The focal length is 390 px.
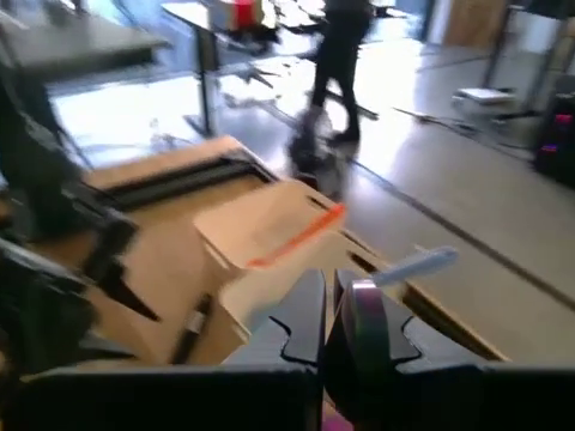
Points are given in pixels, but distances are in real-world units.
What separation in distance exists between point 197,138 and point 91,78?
5.539 ft

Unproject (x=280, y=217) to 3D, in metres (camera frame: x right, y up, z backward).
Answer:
(-0.011, -0.003, -0.669)

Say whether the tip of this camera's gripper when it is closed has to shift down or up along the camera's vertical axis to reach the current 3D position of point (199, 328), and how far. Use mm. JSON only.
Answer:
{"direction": "down", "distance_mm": 124}

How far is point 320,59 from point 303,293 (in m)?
2.780

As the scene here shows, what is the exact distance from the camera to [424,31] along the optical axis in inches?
183.37

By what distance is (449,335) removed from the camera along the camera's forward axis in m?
0.495

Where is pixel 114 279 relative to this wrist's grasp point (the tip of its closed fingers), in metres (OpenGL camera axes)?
(-0.167, -0.039, -0.238)

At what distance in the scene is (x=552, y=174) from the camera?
98.69 inches

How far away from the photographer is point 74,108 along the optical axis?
298.3 cm

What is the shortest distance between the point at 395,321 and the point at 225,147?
831 mm

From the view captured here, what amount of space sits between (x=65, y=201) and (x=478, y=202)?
2230 millimetres

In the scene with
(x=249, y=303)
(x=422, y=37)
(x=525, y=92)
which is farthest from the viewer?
(x=422, y=37)

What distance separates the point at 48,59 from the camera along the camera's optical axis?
0.916 meters

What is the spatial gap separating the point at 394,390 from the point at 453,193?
8.214 feet

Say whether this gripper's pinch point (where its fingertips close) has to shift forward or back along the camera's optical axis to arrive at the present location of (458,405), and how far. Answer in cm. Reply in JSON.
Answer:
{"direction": "back", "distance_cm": 6.9}

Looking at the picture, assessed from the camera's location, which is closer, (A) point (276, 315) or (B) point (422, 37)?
(A) point (276, 315)

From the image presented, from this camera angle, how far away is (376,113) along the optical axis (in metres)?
3.278

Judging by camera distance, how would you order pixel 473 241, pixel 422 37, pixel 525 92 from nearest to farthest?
pixel 473 241 → pixel 525 92 → pixel 422 37

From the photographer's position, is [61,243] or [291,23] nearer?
[61,243]

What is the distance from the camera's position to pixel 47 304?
0.909 feet

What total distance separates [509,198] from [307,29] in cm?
167.4

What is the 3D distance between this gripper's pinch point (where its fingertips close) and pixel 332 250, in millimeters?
442

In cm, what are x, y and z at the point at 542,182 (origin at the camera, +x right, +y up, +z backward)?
(166.9, 21.6, -249.5)

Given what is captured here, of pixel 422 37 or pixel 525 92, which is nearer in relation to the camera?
pixel 525 92

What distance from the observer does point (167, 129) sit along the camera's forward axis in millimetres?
2748

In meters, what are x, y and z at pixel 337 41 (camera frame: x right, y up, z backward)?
(0.329, 1.150, -2.548)

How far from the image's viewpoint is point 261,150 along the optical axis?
258.4 cm
